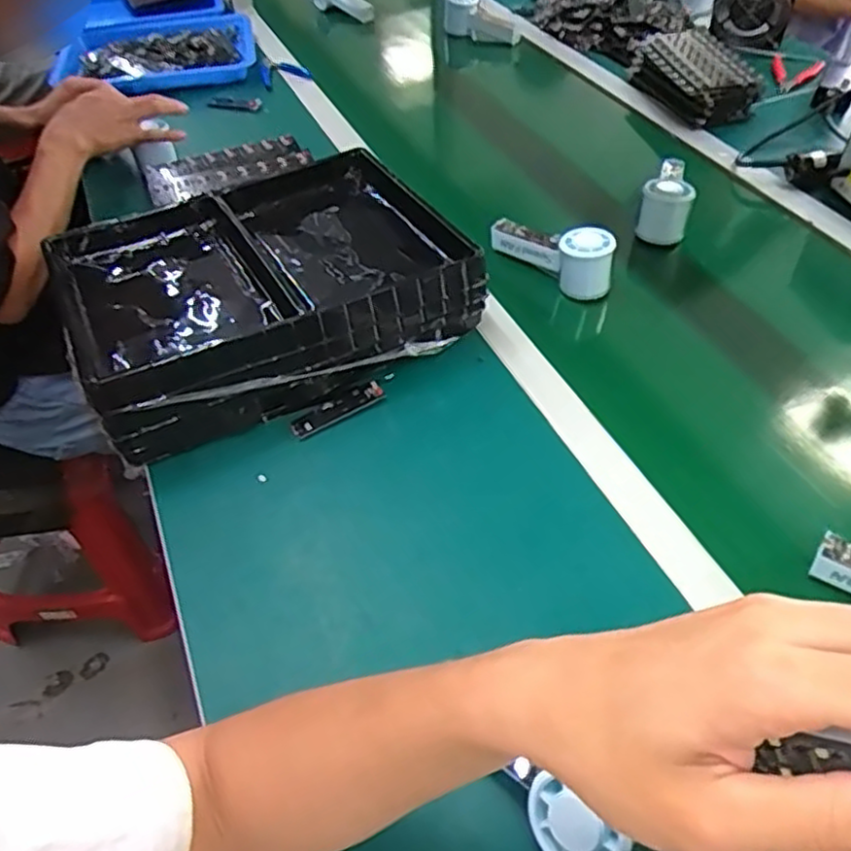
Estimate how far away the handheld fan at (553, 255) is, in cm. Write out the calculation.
Edge pixels: (490, 239), (615, 250)
Physical size ≈ 13.9 cm
Size in the image = √((615 - 490)² + (250 - 239)²) = 125 px
Focal length ≈ 700 px
Distance = focal length × physical size / size in the image = 700 × 13.9 / 125 = 77.8 cm
